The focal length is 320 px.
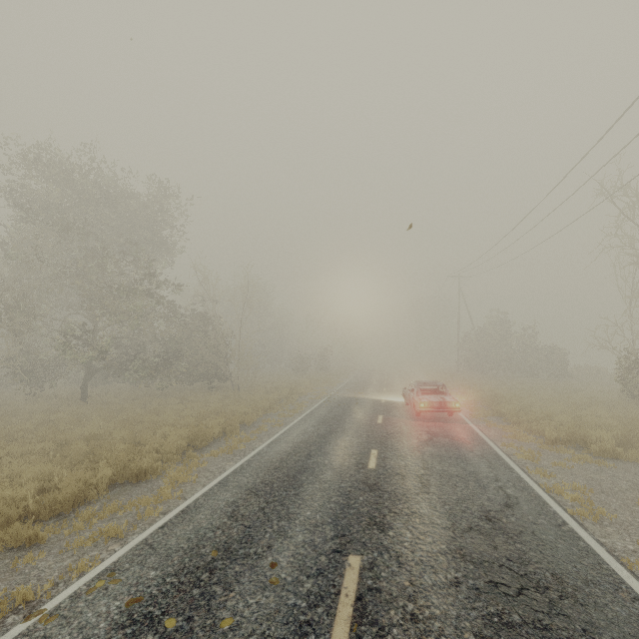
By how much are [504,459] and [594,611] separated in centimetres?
553

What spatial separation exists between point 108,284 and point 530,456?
20838 millimetres

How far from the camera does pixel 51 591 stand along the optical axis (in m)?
4.39

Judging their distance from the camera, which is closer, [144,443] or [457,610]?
[457,610]

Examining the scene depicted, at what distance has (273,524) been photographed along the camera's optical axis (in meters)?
5.55

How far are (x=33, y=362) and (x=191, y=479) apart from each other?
1938 centimetres

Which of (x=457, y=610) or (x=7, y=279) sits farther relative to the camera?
(x=7, y=279)

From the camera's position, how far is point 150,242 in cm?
2073

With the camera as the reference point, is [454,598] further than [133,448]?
No

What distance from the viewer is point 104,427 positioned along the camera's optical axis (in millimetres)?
13117

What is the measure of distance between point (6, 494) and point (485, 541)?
874 cm

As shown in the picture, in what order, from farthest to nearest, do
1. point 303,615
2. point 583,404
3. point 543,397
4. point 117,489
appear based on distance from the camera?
point 543,397
point 583,404
point 117,489
point 303,615

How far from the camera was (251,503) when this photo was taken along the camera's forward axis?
6.38 meters

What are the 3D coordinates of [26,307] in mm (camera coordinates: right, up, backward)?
(-15907, 677, -17344)

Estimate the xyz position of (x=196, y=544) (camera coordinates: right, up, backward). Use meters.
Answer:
(-1.96, -3.58, -5.07)

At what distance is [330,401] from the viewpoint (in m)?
18.5

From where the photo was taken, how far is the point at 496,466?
27.2ft

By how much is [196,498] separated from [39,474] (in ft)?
14.4

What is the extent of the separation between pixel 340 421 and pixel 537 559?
8.98m

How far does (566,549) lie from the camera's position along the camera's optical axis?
489 cm

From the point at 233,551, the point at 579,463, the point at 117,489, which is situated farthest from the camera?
the point at 579,463

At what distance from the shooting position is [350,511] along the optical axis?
5910 mm
